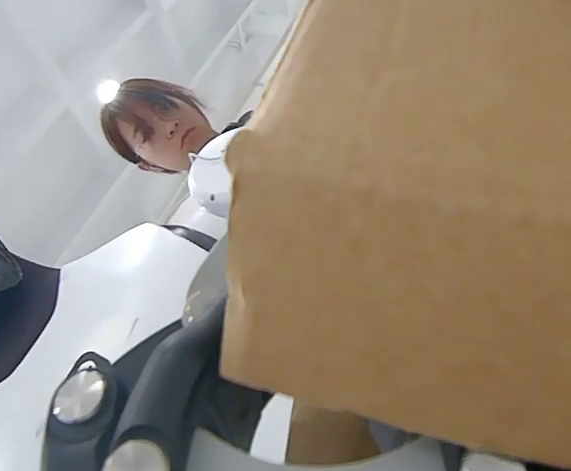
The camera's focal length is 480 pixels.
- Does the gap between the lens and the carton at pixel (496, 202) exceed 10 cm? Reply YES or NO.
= NO.
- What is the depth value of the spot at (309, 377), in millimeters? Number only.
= 72
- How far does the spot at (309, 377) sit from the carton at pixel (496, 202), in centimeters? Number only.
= 3.6
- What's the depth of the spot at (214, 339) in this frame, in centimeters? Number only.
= 8.2
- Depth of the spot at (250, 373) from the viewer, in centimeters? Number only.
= 7.5
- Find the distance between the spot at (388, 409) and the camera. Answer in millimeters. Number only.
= 69
